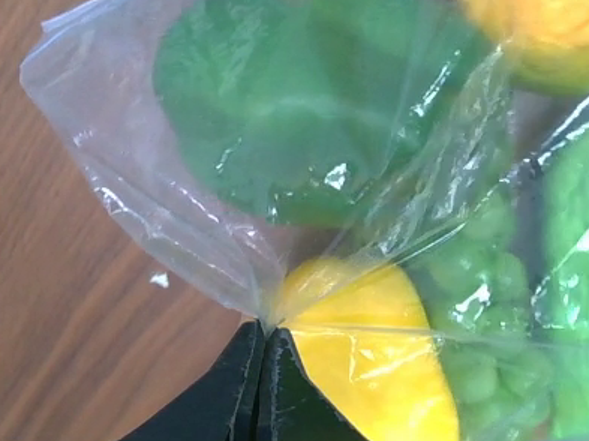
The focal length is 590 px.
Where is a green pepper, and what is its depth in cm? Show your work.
Pixel: (310, 74)
Edge pixels: (198, 2), (410, 159)
Size in the image = √((410 − 198)² + (159 − 2)²) = 264 px
Actual size ≈ 9.7 cm
Depth = focal length × actual size / size in the image = 590 × 9.7 / 264 = 21.7 cm
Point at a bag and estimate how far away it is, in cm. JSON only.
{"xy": [450, 138], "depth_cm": 21.1}
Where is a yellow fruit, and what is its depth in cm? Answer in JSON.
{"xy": [357, 326], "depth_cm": 19.1}
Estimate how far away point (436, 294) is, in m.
0.21
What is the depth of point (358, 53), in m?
0.21
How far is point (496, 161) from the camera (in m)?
0.21
